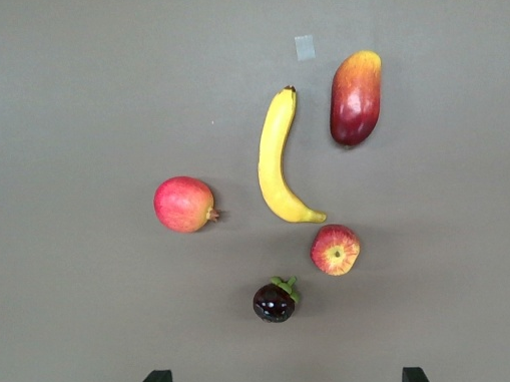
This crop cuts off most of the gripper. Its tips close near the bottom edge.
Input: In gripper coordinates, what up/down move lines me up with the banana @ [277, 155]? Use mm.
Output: It's 131 mm up in the gripper's frame.
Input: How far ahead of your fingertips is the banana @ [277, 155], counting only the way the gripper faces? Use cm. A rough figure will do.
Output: About 37 cm.
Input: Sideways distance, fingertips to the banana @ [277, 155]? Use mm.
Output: Approximately 41 mm left.
